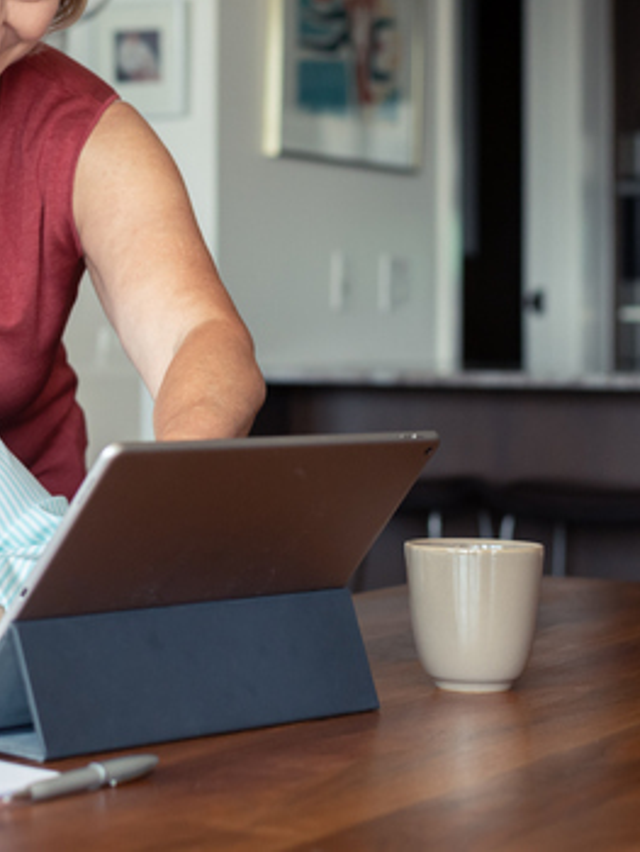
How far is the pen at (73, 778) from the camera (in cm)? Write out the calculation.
Edges: (10, 794), (158, 764)
True span across the view ≈ 7.6 cm
Apparent span = sqrt((158 - 10)^2 + (794 - 764)^2) = 151 px
Focal length ≈ 1850 px
Depth = focal length * true span / apparent span = 1850 * 7.6 / 151 = 93.1 cm
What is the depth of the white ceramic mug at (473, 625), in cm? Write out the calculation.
Edges: (473, 538), (473, 693)
True span across the view ≈ 10.4 cm
Apparent span = 693 - 538 = 155 px
Depth = focal length * true span / apparent span = 1850 * 10.4 / 155 = 124.1 cm
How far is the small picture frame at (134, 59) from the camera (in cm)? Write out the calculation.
Edges: (65, 50), (188, 50)
True span across the view ≈ 30.3 cm
Apparent span = 188 - 65 = 123 px
Depth = focal length * true span / apparent span = 1850 * 30.3 / 123 = 455.7 cm
